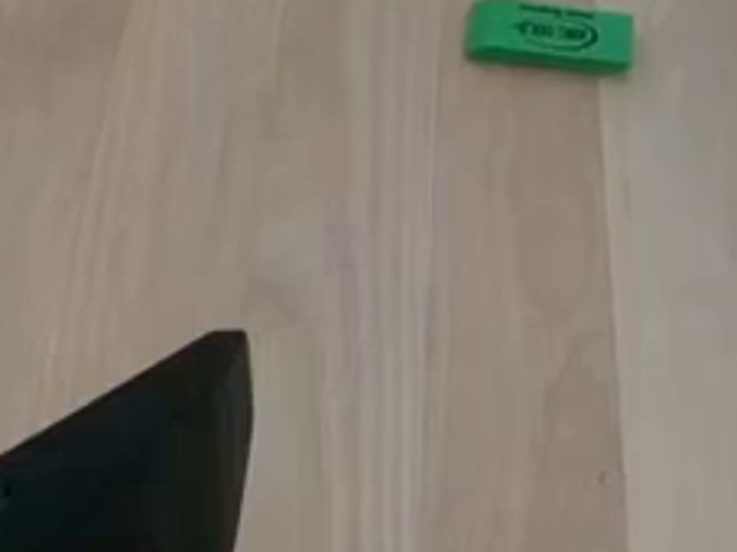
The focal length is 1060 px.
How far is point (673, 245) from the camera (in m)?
0.280
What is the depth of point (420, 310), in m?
0.266
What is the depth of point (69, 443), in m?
0.078
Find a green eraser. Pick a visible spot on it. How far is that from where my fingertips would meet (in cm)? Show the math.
Where the fingertips would meet: at (532, 369), depth ≈ 10.9 cm
Green eraser: at (530, 34), depth ≈ 30.8 cm
Ahead = object depth − fingertip depth = 30.8 − 10.9 = 19.9 cm
Right of the fingertips ≈ 1.9 cm
Down from the fingertips ≈ -6.4 cm
Distance = √(ahead² + right² + down²) = √(19.9² + 1.9² + (-6.4)²) = 21.0 cm
